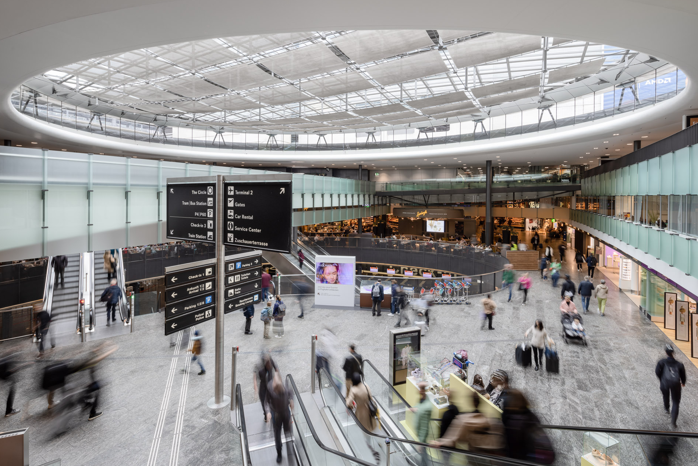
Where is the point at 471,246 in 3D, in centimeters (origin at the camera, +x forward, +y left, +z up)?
(2427, -860, -95)

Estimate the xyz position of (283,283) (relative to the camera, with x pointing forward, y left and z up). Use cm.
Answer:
(1522, 290, -221)

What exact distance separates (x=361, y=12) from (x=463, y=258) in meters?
21.2

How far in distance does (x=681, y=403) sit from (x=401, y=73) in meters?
12.7

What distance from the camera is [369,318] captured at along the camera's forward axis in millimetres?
12954

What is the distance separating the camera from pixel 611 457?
4883 mm

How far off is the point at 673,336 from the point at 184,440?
14.5 metres

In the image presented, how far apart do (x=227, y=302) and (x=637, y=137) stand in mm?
21704

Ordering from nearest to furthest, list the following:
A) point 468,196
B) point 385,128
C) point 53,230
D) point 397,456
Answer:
point 397,456 → point 53,230 → point 385,128 → point 468,196

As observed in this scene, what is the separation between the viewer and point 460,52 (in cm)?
1151

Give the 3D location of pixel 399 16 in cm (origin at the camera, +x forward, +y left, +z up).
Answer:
(546, -80, 341)

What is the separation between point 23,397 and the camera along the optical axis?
283 inches

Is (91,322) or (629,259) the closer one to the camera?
(91,322)

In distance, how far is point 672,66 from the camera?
11.6 meters

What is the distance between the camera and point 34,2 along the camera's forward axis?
15.4 ft

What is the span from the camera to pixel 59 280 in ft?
47.4

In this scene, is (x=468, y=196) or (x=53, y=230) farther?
(x=468, y=196)

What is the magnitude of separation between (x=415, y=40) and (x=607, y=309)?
12596 mm

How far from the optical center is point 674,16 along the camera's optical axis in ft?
17.5

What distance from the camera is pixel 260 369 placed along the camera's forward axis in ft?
21.4

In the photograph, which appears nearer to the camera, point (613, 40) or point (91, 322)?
point (613, 40)

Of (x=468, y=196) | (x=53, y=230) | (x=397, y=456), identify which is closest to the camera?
(x=397, y=456)

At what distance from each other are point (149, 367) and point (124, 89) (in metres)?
13.4
